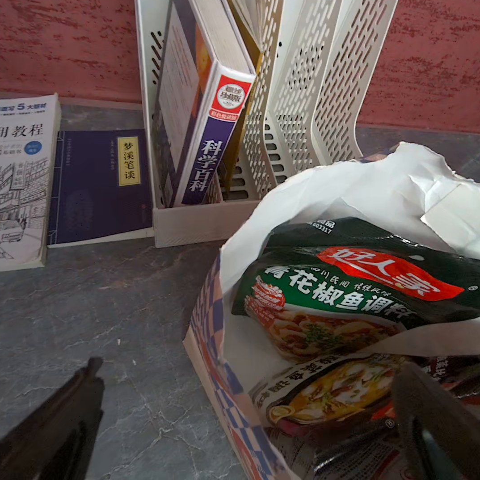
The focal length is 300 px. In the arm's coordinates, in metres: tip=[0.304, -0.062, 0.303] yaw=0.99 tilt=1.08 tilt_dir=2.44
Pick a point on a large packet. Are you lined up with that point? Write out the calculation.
Large packet: pixel (339, 285)
Going straight down, the gripper lands at: (188, 415)
Offset right in the image ≈ 0.113 m
Offset up in the image ≈ 0.087 m
Image right, in the arm's axes = (cos(yaw), sin(yaw)) = (cos(0.99), sin(0.99)) = (0.549, 0.836)
Image up, in the arm's axes = (-sin(yaw), cos(yaw)) = (-0.836, 0.549)
Move = offset right * image right + offset up * image up = 0.113 * (0.549, 0.836) + 0.087 * (-0.836, 0.549) = (-0.011, 0.142) m
Goal = tip + move = (0.304, -0.062) + (-0.011, 0.142) = (0.293, 0.080) m
Distance to move = sqrt((-0.011)^2 + 0.142^2) = 0.142 m
Lined up (within 0.02 m)? 0.142 >= 0.02, so no
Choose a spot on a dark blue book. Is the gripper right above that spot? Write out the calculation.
Dark blue book: pixel (101, 183)
Going straight down, the gripper lands at: (188, 415)
Offset right in the image ≈ -0.156 m
Offset up in the image ≈ 0.265 m
Image right, in the arm's axes = (cos(yaw), sin(yaw)) = (cos(0.99), sin(0.99)) = (0.549, 0.836)
Image up, in the arm's axes = (-sin(yaw), cos(yaw)) = (-0.836, 0.549)
Move = offset right * image right + offset up * image up = -0.156 * (0.549, 0.836) + 0.265 * (-0.836, 0.549) = (-0.307, 0.015) m
Goal = tip + move = (0.304, -0.062) + (-0.307, 0.015) = (-0.003, -0.047) m
Distance to move = sqrt((-0.307)^2 + 0.015^2) = 0.307 m
Lined up (within 0.02 m)? 0.307 >= 0.02, so no
